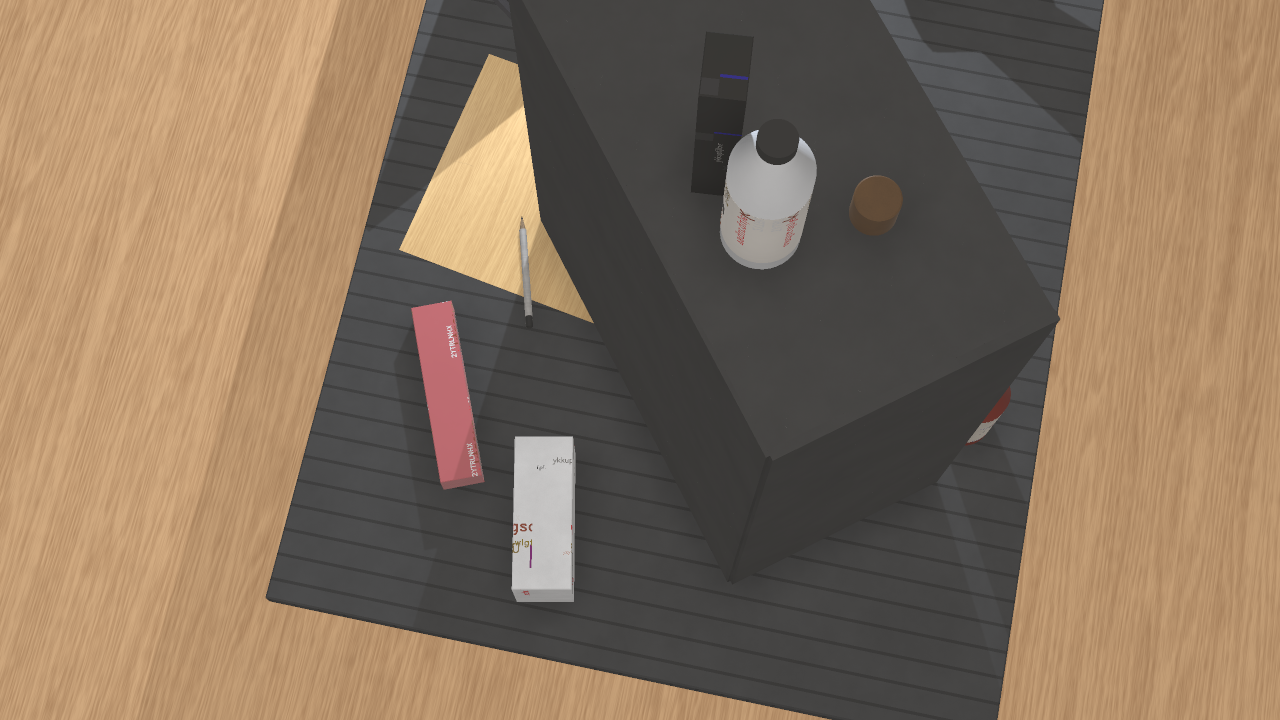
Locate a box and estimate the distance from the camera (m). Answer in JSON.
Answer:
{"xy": [447, 395], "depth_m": 1.968}

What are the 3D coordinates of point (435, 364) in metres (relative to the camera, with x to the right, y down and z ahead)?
(-0.230, 0.005, 1.978)

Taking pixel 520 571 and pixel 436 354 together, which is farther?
pixel 436 354

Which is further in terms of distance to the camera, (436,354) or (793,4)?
(436,354)

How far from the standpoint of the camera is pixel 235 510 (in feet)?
9.021

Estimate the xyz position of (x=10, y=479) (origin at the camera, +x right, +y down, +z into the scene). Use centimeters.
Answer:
(-98.8, 18.7, 276.3)

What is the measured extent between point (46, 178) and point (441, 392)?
1251 millimetres

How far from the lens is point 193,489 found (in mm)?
2759

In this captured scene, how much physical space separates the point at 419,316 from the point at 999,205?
0.690 metres

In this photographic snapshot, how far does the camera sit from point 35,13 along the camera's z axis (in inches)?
117.74

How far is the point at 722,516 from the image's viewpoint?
1747mm

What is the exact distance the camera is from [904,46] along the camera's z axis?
2130 mm

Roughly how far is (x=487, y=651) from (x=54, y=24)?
4.267ft

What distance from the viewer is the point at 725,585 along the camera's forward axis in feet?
6.383

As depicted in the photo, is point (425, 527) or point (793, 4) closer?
point (793, 4)

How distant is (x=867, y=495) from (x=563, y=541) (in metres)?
0.326

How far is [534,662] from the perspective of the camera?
8.806ft

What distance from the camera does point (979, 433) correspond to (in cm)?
194.0
